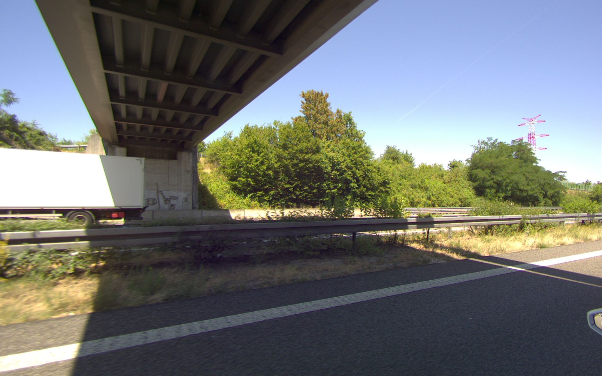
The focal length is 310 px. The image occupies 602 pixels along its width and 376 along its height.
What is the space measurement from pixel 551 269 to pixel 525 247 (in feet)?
8.83

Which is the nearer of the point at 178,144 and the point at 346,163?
the point at 178,144

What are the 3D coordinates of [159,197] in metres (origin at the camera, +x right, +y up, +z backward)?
(-7.63, -0.36, -16.37)

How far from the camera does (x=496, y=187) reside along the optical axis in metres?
49.7

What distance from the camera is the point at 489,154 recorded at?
48.6m

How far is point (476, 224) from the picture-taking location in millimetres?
10998

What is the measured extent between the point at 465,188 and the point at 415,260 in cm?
4464

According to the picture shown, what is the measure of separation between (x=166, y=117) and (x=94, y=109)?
11.5ft

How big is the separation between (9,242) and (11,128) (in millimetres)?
31153

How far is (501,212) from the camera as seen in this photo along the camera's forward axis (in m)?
10.9

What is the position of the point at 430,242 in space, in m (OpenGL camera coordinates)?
(3.46, -1.37, -8.45)

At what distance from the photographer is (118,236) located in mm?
5315

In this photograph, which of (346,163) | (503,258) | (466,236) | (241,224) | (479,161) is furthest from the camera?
(479,161)

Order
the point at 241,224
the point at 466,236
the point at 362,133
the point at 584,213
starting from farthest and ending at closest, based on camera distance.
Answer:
the point at 362,133 → the point at 584,213 → the point at 466,236 → the point at 241,224

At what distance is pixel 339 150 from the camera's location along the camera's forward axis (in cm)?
3501

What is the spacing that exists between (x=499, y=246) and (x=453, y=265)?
346 centimetres

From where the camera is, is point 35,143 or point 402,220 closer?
point 402,220

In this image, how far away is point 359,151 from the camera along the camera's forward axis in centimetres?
3762

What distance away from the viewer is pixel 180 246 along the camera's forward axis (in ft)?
19.5

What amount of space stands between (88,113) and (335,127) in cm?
2733

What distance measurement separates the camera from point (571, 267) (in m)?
6.27

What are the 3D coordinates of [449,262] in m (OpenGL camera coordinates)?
(3.12, -1.48, -6.59)

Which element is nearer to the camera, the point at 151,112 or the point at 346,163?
the point at 151,112
